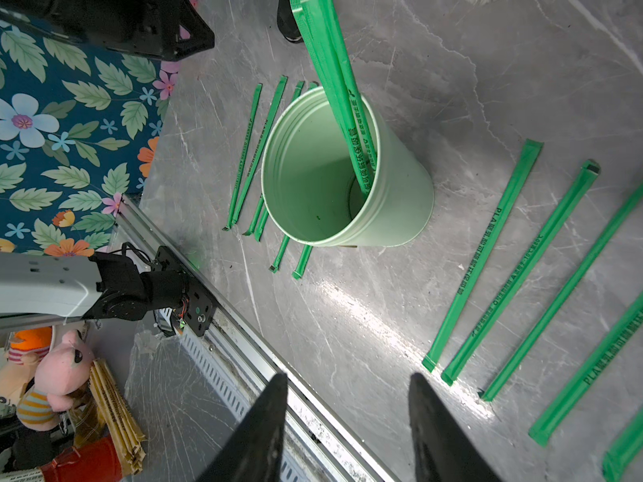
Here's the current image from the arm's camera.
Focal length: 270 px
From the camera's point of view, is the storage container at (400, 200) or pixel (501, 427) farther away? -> Pixel (501, 427) is more distant.
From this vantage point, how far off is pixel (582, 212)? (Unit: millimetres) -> Estimated at 221mm.
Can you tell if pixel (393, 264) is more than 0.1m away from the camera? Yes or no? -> Yes.
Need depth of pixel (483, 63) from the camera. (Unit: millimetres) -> 267mm from the camera.
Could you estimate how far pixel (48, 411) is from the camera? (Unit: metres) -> 0.689m or so.
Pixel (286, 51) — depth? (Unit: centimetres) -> Close to 42.0cm.
